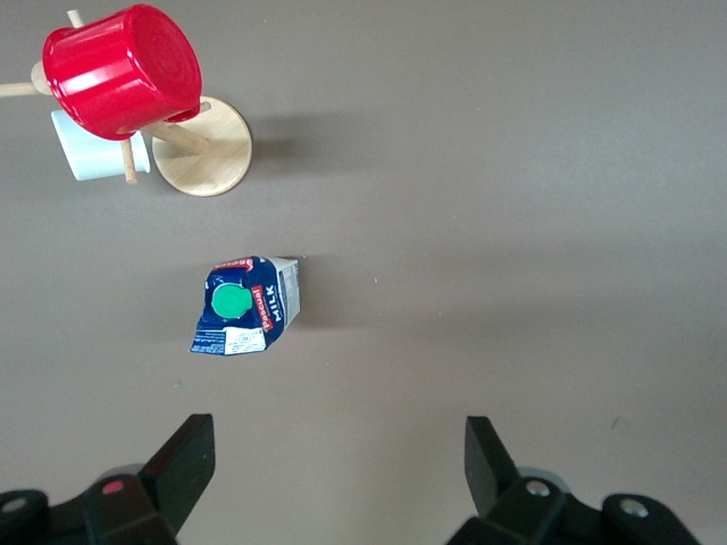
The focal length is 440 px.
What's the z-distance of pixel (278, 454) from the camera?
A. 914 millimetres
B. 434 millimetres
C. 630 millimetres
C
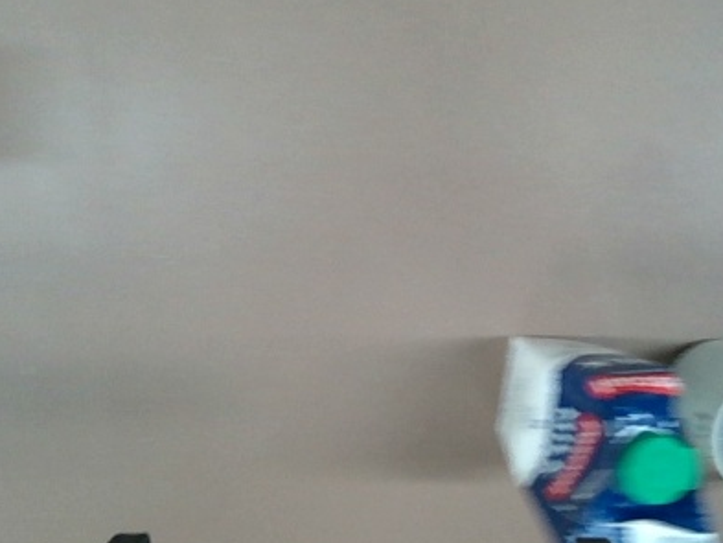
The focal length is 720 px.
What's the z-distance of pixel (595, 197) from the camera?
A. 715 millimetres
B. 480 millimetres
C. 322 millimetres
B
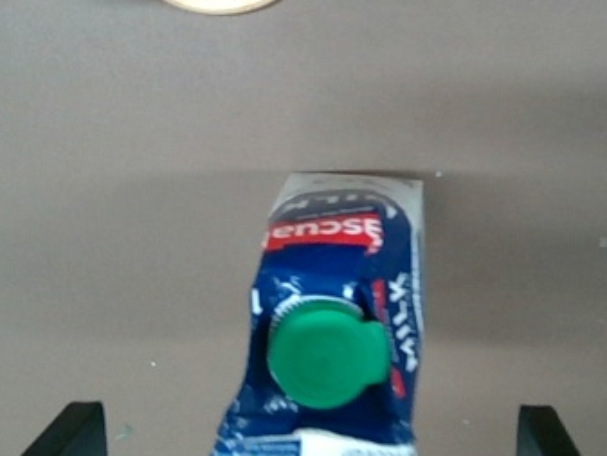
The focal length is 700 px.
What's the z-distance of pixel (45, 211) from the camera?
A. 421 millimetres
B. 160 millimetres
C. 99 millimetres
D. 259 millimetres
A
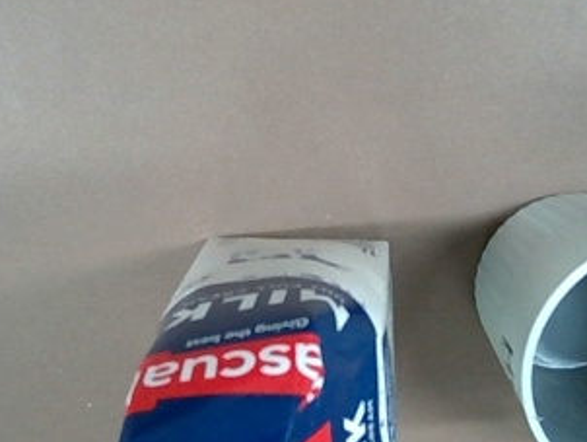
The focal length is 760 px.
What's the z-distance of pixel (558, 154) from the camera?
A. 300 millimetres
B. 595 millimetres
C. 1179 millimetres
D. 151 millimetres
A
